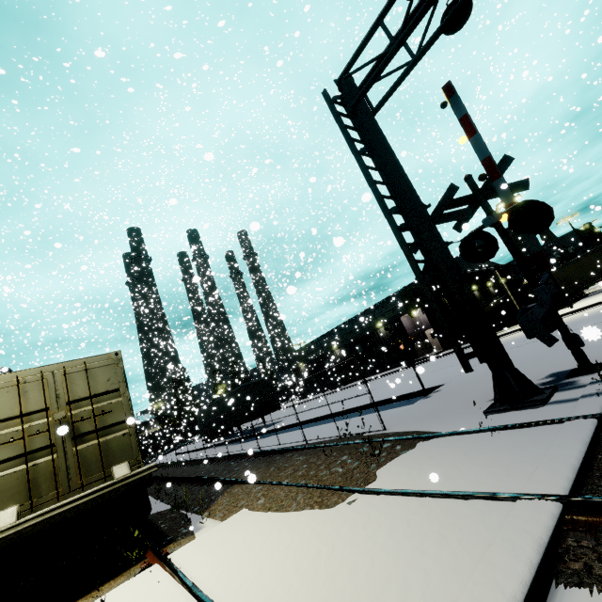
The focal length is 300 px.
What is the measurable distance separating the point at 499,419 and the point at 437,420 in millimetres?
1678

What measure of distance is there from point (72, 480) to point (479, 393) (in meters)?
9.44

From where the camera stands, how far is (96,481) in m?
5.98

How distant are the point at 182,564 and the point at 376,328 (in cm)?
3505

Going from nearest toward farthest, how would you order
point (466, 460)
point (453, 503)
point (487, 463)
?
1. point (453, 503)
2. point (487, 463)
3. point (466, 460)

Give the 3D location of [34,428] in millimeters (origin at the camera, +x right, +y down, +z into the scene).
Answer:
(-5177, 2474, 5844)

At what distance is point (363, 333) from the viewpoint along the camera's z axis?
130 ft

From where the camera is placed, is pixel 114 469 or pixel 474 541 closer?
pixel 474 541

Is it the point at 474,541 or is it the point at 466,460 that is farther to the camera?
the point at 466,460

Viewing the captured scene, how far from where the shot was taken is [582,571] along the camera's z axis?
2.21 metres

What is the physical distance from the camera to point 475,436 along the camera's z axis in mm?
5109

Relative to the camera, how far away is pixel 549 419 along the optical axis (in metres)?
4.64

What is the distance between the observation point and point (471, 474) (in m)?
3.87

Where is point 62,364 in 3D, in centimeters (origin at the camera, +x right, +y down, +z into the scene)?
(-514, 137, 649)

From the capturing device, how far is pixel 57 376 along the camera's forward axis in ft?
20.9

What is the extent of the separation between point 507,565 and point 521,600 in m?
0.26

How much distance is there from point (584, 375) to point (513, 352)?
7588 millimetres

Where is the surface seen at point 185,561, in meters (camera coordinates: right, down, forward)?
(-1.79, 4.03, 4.66)

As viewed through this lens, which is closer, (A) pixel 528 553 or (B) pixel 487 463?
(A) pixel 528 553

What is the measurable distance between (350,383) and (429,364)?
55.3 feet

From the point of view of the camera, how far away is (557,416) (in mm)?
4641

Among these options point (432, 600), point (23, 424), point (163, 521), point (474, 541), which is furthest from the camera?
point (163, 521)

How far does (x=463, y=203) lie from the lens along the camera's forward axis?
25.9ft
